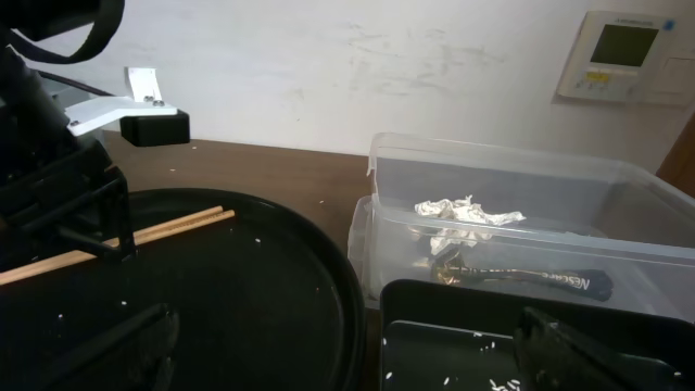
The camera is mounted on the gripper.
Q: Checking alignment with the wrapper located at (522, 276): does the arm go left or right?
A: Right
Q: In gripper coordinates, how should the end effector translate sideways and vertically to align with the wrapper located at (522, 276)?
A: Right by 15.1 cm, then down by 11.7 cm
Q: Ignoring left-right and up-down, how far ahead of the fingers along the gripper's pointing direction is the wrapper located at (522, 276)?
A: 17.3 cm
